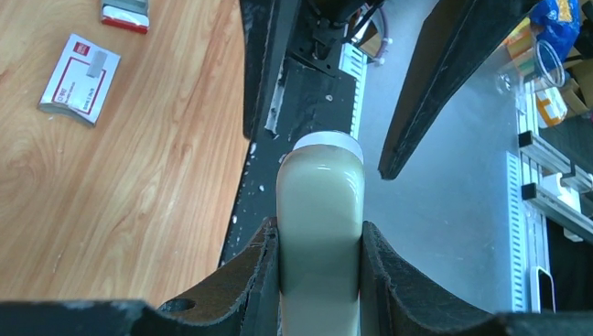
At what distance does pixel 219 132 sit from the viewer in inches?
15.57

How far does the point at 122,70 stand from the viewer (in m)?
0.361

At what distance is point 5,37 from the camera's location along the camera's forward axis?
12.62 inches

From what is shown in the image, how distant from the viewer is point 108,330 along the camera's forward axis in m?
0.033

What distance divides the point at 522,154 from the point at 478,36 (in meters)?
0.714

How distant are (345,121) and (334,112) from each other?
0.018 metres

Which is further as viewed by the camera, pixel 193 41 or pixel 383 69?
pixel 383 69

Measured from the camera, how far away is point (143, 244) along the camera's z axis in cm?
32.9

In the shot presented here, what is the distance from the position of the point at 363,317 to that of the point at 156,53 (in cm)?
34.2

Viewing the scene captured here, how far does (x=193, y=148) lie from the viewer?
376mm

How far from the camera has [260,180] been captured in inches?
15.85

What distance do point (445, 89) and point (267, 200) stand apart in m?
0.289

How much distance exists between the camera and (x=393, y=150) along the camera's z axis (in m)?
0.145

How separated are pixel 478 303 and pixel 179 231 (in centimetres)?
42.7

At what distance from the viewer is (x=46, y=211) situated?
301 millimetres

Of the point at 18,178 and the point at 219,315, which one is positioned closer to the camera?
the point at 219,315

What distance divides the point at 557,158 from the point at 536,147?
74 mm

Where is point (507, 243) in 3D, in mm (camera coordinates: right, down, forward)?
(343, 124, 614)

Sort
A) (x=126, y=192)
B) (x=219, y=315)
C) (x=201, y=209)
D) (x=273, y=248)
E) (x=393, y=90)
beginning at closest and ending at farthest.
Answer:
(x=219, y=315) < (x=273, y=248) < (x=126, y=192) < (x=201, y=209) < (x=393, y=90)

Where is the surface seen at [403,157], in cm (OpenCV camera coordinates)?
(4.0, -0.4, 14.5)

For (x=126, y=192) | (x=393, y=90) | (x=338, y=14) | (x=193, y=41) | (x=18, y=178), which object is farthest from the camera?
(x=393, y=90)

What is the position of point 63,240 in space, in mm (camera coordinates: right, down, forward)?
(-171, 54, 301)

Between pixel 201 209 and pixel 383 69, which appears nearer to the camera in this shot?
pixel 201 209
